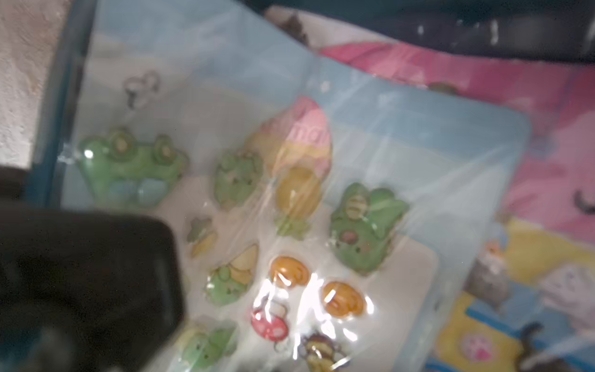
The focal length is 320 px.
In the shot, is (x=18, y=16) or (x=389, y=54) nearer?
(x=389, y=54)

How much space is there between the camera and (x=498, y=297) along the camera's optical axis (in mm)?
89

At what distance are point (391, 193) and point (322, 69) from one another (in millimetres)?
37

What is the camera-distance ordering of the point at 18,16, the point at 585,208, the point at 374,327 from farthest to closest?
the point at 18,16 > the point at 374,327 > the point at 585,208

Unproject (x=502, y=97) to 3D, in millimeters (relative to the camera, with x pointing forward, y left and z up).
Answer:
(83, -45, 18)

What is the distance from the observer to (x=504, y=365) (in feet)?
0.298

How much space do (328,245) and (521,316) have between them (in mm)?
50

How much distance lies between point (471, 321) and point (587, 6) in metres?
0.070

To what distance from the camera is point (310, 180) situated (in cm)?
10.0

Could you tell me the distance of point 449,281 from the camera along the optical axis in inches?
3.67

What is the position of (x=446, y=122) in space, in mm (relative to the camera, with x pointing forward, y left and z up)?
(86, -35, 14)

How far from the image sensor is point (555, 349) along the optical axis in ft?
0.282

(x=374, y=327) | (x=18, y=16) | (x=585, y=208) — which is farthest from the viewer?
(x=18, y=16)

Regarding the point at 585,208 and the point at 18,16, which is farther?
the point at 18,16

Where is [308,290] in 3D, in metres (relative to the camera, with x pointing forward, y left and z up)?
(0.107, -0.003, -0.033)

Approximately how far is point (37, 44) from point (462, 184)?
195mm

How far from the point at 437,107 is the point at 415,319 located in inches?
2.20

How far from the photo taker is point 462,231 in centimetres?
8.9

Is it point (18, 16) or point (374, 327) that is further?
point (18, 16)

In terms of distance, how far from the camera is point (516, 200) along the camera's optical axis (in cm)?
8.4

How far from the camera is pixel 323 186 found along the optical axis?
9.9 centimetres

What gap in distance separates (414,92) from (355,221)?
35mm

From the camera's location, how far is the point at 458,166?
0.285 feet
